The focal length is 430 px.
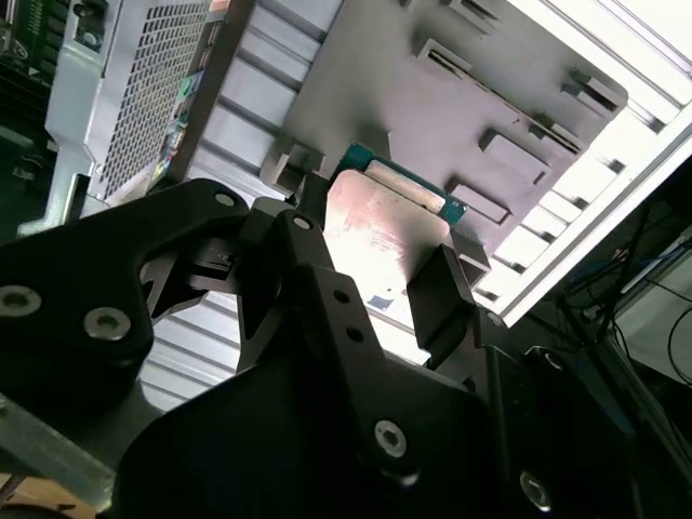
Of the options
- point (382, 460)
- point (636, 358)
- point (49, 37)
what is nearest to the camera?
point (382, 460)

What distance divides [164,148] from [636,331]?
59.27 inches

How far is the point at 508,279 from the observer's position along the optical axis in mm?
418

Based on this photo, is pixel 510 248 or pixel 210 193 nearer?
pixel 210 193

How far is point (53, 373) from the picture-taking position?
5.9 cm

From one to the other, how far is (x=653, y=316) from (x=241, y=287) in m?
1.550

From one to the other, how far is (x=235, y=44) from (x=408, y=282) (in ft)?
0.762

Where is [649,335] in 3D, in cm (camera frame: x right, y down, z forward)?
(97.2, 25.4, 135.1)

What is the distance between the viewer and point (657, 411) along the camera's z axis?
1083 mm

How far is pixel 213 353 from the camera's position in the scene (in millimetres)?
481

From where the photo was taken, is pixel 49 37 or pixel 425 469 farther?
pixel 49 37

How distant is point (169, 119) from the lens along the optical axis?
0.937 ft

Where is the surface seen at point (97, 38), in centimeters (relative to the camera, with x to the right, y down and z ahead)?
(-9.4, -8.3, 16.0)

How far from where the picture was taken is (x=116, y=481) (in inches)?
2.08

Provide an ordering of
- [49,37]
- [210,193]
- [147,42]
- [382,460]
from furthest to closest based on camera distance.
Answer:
[49,37] → [147,42] → [210,193] → [382,460]

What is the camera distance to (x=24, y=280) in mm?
65

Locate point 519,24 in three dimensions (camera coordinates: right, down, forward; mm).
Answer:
(122, -161, 295)

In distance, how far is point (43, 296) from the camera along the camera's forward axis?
0.211 ft

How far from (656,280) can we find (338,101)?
129.8 cm

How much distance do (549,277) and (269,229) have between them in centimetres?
37.2

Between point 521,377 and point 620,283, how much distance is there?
1288 mm

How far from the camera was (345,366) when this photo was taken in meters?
0.072

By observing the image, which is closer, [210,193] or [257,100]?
[210,193]
